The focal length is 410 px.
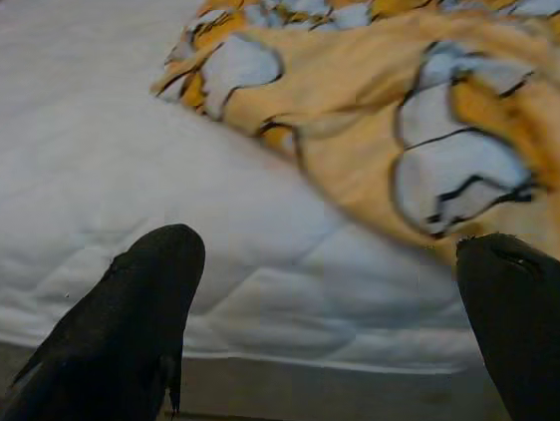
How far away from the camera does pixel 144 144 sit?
0.502m

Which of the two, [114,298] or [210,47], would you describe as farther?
[210,47]

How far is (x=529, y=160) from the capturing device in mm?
326

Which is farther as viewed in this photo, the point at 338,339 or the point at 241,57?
the point at 241,57

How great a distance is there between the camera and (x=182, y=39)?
730 mm

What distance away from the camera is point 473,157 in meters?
0.316

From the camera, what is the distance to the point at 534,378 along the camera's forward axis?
6.8 centimetres

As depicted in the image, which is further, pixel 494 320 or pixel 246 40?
pixel 246 40

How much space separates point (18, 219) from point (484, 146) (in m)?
0.473

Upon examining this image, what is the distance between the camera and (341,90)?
42.5 cm

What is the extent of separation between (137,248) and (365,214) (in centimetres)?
28.7

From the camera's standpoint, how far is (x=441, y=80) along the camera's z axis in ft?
1.266

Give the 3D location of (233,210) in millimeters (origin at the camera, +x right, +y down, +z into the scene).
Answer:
(-46, 1, 403)

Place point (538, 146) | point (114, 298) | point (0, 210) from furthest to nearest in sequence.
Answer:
point (0, 210)
point (538, 146)
point (114, 298)

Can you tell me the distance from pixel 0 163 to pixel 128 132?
166 mm

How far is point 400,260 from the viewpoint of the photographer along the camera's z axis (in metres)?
0.345

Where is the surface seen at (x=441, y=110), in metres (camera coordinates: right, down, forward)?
(0.146, -0.091, 0.364)

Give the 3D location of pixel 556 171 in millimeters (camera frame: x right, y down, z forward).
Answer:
(221, -32, 316)

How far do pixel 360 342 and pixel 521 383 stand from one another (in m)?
0.318

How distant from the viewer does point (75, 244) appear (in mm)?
426

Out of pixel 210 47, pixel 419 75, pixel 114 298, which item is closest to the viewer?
pixel 114 298

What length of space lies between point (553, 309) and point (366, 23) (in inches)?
26.10

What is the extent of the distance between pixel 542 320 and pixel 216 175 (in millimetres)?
390
